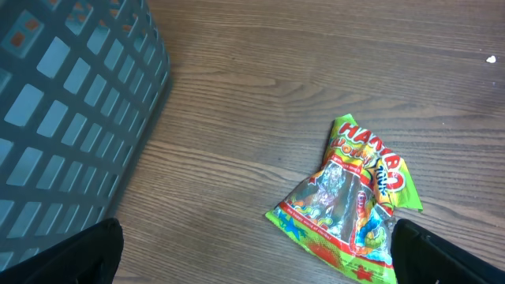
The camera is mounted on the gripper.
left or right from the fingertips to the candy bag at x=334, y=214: right
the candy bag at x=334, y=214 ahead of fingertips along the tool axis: 13 cm
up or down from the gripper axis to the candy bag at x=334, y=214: down
